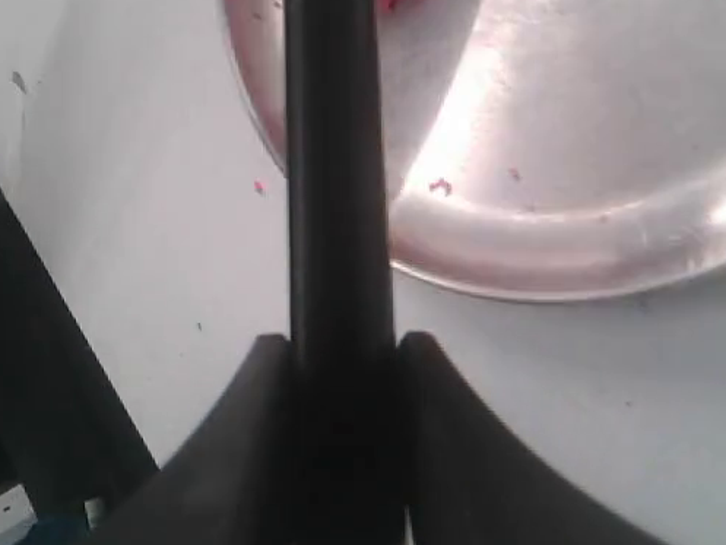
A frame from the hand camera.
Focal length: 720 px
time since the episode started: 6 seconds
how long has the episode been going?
it's been going for 6 seconds.
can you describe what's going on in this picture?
a dark gripper reaches over a pale, whitish surface, with a shiny metal plate at the upper right. small pink or reddish crumbs are scattered on the plate and the surface. there's also a dark strip along the left side.
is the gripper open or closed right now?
it looks closed
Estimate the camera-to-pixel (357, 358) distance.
4.4 inches.
